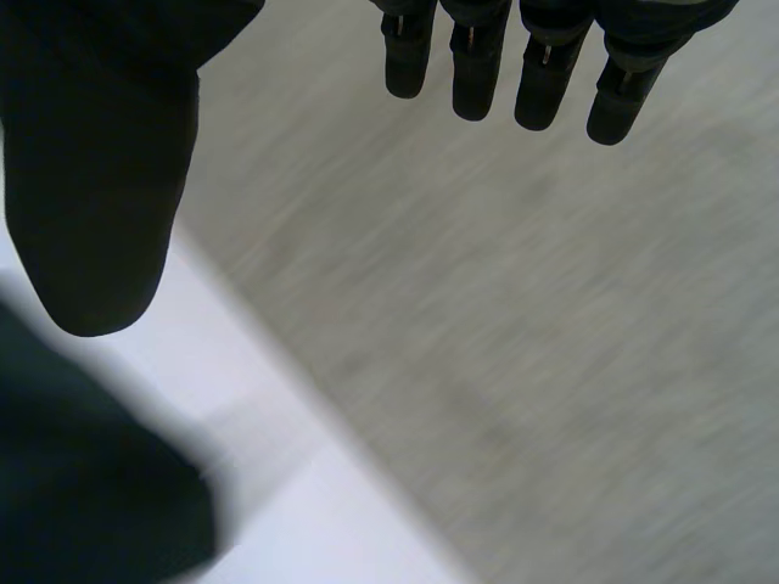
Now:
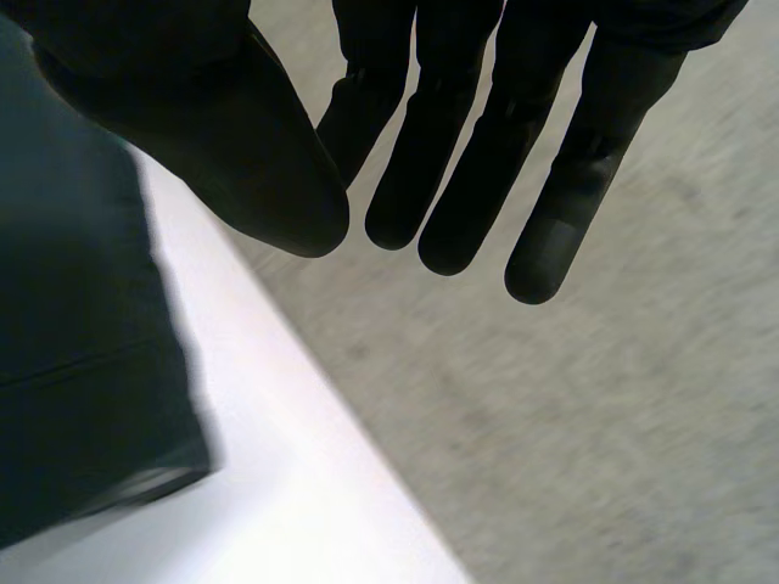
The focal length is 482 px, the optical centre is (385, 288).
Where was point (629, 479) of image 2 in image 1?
[689, 496]
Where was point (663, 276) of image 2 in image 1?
[714, 250]
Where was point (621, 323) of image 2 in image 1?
[666, 309]
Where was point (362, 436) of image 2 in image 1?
[365, 464]
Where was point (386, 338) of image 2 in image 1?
[385, 347]
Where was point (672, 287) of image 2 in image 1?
[726, 262]
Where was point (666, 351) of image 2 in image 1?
[723, 339]
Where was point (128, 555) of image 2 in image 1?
out of view
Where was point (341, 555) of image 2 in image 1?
out of view
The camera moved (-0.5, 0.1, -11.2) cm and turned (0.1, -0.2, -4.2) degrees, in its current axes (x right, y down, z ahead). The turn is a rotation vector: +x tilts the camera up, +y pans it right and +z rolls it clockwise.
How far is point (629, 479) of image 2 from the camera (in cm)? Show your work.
Match in image 1: (689, 496)
Lens distortion: small
Without the rotation = (689, 496) rotated by (-0.1, 0.2, 4.2) degrees = (675, 519)
Shift in x = 675 - 629 = 46 px
Pixels from centre = 675 - 385 = 290 px
Depth = (focal length * move right - pixels from centre * move ahead) / shift = (482 * (-0.5) - 290 * (-11.2)) / 46 = (-241 - (-3248)) / 46 = 3007 / 46 = 65.4 cm
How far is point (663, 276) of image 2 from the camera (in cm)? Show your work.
Match in image 1: (714, 250)
Lens distortion: small
Without the rotation = (714, 250) rotated by (-0.1, 0.2, 4.2) degrees = (718, 275)
Shift in x = 718 - 663 = 55 px
Pixels from centre = 718 - 385 = 333 px
Depth = (focal length * move right - pixels from centre * move ahead) / shift = (482 * (-0.5) - 333 * (-11.2)) / 55 = (-241 - (-3729.6)) / 55 = 3488.6 / 55 = 63.4 cm
